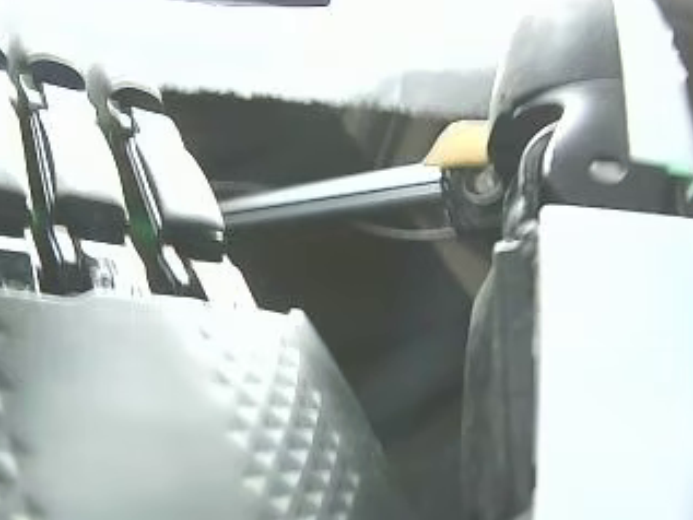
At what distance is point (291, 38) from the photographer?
1.638ft

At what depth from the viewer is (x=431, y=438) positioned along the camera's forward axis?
850 mm

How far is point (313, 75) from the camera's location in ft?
1.734

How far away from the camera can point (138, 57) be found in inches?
17.36

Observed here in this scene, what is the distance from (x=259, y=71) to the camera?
1.638 ft

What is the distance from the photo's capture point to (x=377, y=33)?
1.773ft

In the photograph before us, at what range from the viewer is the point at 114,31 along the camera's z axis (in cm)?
42.1

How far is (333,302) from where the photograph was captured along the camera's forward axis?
2.860 feet
